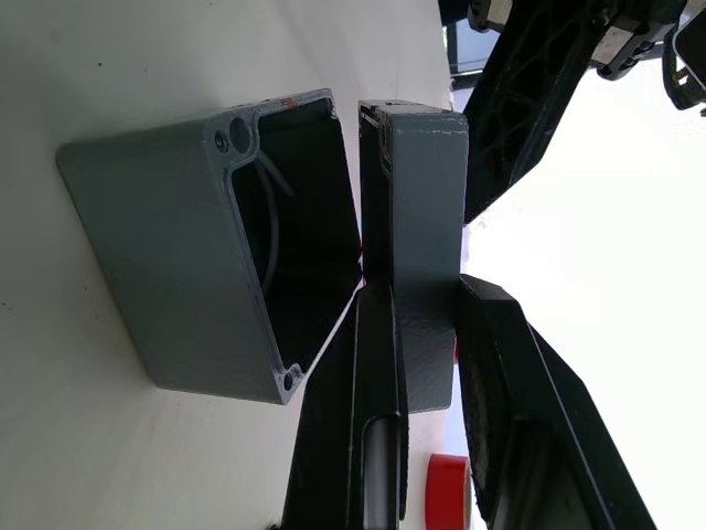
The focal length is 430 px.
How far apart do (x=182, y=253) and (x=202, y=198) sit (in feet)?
0.047

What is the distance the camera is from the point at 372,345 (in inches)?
2.77

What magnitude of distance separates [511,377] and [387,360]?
1.8 centimetres

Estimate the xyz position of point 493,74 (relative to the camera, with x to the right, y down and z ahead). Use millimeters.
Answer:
(40, -54, 124)

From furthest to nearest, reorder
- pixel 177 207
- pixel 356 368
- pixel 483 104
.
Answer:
1. pixel 483 104
2. pixel 177 207
3. pixel 356 368

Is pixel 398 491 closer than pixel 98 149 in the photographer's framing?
Yes

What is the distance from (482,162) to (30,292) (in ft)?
0.391

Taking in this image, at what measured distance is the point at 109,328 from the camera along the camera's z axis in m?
0.108

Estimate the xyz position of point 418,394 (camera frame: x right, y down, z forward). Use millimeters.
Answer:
(15, 31, 101)

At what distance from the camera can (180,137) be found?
0.085 metres

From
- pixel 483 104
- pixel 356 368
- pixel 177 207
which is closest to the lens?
pixel 356 368

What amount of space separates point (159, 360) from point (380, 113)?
3.25 inches

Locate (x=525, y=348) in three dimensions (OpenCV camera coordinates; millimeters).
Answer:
(27, 13, 67)

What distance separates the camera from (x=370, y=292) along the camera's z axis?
89 mm

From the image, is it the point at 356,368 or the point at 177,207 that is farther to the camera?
the point at 177,207

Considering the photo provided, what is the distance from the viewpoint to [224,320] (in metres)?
0.099

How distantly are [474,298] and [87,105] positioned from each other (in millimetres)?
103

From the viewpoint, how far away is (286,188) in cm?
15.6

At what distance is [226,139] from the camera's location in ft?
0.290

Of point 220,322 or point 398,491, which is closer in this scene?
point 398,491

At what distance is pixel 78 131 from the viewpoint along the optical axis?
0.338 feet

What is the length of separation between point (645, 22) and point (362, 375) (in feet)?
0.430

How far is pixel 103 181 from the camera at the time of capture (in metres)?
0.093
